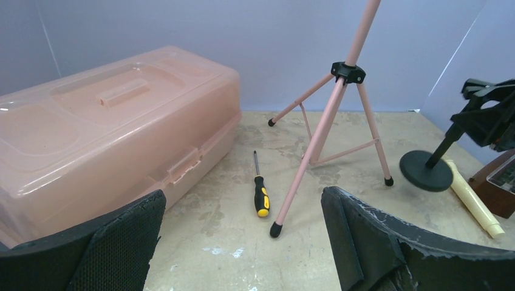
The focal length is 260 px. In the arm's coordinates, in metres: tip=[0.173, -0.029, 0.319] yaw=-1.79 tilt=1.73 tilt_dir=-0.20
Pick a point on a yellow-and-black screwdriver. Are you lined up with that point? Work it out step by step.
Yellow-and-black screwdriver: at (262, 201)
Spot straight below the gripper: below the picture
Gap right in the picture: about 0.052 m
Gap up in the picture: about 0.233 m
Picture right, in the arm's axes = (cos(yaw), sin(yaw)) = (cos(-1.79), sin(-1.79)) = (-0.217, -0.976)
Picture up, in the arm's axes = (-sin(yaw), cos(yaw)) = (0.976, -0.217)
Move = gap right * picture right + gap up * picture up = 0.052 * (-0.217, -0.976) + 0.233 * (0.976, -0.217) = (0.216, -0.101) m
Goal = tip + move = (0.173, -0.029) + (0.216, -0.101) = (0.389, -0.130) m
Length of the move = sqrt(0.216^2 + (-0.101)^2) = 0.238 m
Lined up (within 0.02 m)? 0.238 >= 0.02, so no
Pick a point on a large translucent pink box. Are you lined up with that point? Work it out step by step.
Large translucent pink box: at (116, 133)
Spot straight below the gripper: below the picture
Gap right in the picture: about -0.162 m
Gap up in the picture: about 0.170 m
Picture right, in the arm's axes = (cos(yaw), sin(yaw)) = (cos(-1.79), sin(-1.79)) = (-0.217, -0.976)
Picture up, in the arm's axes = (-sin(yaw), cos(yaw)) = (0.976, -0.217)
Move = gap right * picture right + gap up * picture up = -0.162 * (-0.217, -0.976) + 0.170 * (0.976, -0.217) = (0.201, 0.121) m
Goal = tip + move = (0.173, -0.029) + (0.201, 0.121) = (0.374, 0.092) m
Length of the move = sqrt(0.201^2 + 0.121^2) = 0.235 m
Lined up (within 0.02 m)? 0.235 >= 0.02, so no
